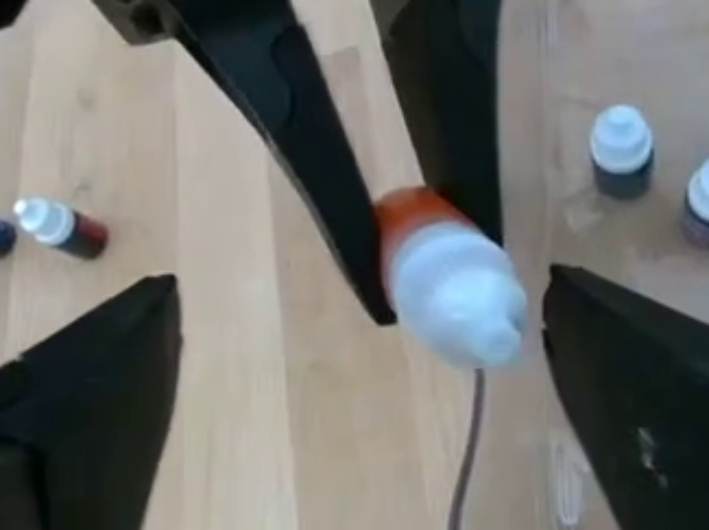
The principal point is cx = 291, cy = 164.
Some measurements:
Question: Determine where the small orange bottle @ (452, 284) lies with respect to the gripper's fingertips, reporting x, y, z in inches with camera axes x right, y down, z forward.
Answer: (0.5, -0.1, -0.4)

